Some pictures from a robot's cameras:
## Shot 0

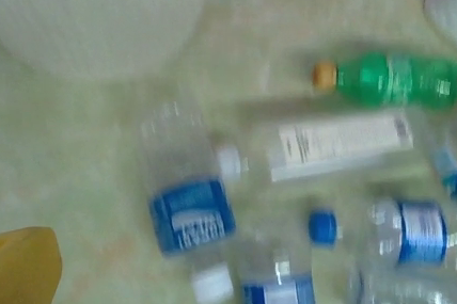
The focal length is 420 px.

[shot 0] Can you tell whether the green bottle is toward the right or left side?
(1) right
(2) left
(1)
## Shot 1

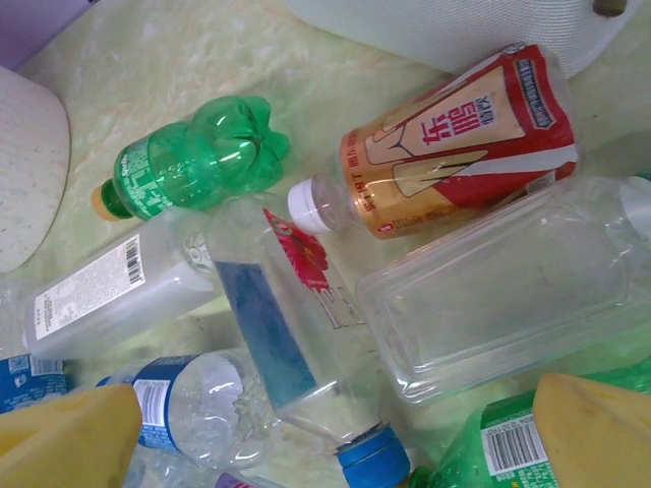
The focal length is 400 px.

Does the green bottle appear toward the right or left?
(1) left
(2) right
(1)
